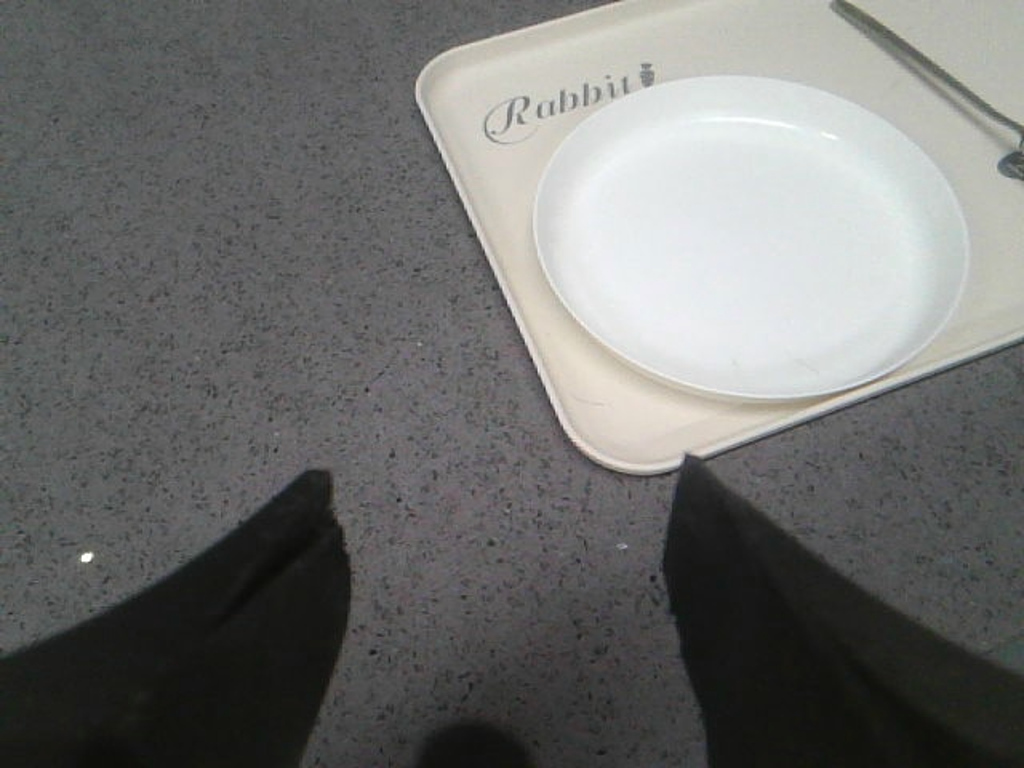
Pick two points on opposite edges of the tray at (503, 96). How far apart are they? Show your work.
True span ≈ 25.3 cm
Edges: (499, 282), (966, 110)
Span in pixels = √((966 − 499)² + (282 − 110)²) = 498 px
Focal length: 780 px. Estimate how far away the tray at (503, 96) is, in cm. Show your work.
Depth = focal length × true span ÷ span in pixels = 780 × 25.3 ÷ 498 = 39.6 cm
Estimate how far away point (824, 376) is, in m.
0.318
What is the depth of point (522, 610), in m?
0.278
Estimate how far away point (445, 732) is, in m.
0.259
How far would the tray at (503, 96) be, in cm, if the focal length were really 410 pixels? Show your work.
Depth = focal length × true span ÷ span in pixels = 410 × 25.3 ÷ 498 = 20.8 cm
